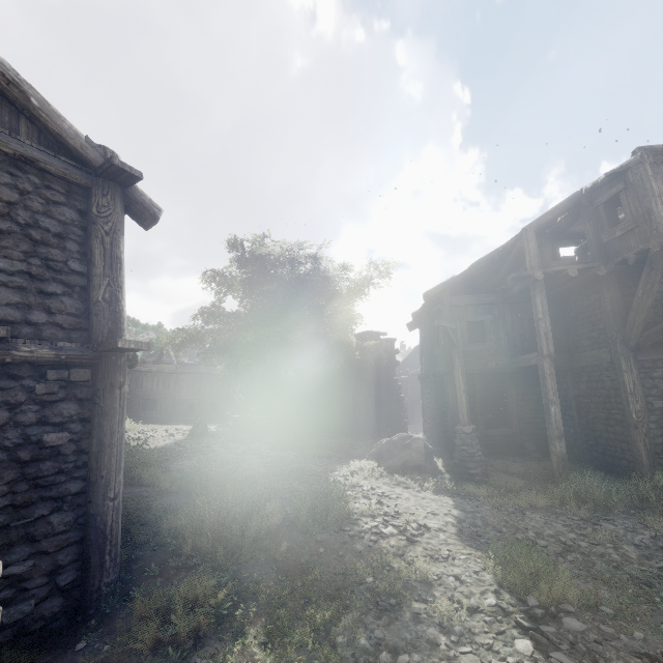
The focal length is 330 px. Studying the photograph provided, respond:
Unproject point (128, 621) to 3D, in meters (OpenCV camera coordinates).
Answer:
(-2.67, 3.82, 4.37)

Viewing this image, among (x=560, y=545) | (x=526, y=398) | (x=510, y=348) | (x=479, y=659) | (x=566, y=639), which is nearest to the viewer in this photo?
(x=479, y=659)

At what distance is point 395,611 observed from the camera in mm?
4434

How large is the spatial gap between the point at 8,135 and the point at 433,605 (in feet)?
28.7

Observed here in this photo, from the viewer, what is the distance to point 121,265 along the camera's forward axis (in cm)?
552

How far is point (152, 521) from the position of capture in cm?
632

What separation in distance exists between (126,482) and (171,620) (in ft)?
18.5

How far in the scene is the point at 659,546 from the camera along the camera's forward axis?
6172 mm

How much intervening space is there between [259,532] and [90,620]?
7.87 ft

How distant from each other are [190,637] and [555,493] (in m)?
8.78

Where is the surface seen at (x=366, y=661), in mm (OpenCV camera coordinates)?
(388, 3686, 3703)

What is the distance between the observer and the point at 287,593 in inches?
182

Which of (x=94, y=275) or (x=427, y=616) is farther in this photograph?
(x=94, y=275)

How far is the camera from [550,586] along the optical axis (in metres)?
4.67

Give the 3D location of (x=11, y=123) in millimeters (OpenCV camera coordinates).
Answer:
(-4557, -2961, 4727)

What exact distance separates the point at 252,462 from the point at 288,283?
8.25 metres

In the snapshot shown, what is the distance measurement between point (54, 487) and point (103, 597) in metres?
1.72

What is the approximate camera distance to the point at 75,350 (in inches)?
188

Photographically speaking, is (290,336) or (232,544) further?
(290,336)

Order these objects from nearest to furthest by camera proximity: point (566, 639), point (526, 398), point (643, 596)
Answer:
point (566, 639)
point (643, 596)
point (526, 398)

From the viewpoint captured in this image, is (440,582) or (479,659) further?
(440,582)

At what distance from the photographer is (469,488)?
9031 millimetres

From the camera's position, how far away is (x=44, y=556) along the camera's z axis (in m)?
4.29
